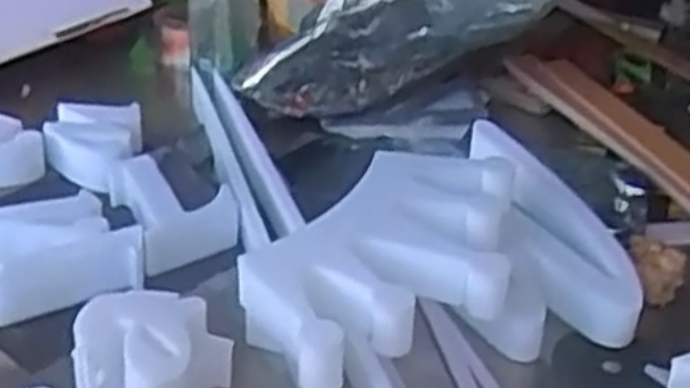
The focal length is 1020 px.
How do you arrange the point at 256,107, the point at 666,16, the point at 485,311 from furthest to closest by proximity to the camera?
the point at 666,16 > the point at 256,107 > the point at 485,311

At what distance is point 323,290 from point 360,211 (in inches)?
3.67

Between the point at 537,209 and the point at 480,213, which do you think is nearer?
the point at 480,213

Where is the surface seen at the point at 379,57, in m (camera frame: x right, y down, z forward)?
(0.038, -0.151, 1.114)

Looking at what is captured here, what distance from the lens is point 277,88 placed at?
1.121 metres

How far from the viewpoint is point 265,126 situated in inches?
44.37

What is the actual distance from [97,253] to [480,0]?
0.433m

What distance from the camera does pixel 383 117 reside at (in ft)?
3.724

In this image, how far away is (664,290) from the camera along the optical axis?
2.732 ft

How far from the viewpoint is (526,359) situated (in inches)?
30.89

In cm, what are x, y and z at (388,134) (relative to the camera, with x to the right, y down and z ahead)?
(4.8, -6.5, 110.8)

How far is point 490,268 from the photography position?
73.0 cm

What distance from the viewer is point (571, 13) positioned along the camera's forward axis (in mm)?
1421

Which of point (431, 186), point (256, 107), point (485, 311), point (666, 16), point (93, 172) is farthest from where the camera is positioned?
point (666, 16)

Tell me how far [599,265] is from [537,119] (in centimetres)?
37.1

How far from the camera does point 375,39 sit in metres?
1.092

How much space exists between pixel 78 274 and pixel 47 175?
21.7cm

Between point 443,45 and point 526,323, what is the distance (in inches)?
15.53

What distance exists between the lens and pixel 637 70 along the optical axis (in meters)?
1.254

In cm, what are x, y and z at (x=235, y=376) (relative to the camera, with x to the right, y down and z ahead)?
(-8.1, 13.5, 76.2)

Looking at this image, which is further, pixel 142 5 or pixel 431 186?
pixel 142 5

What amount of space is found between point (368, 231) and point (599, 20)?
75.8 centimetres
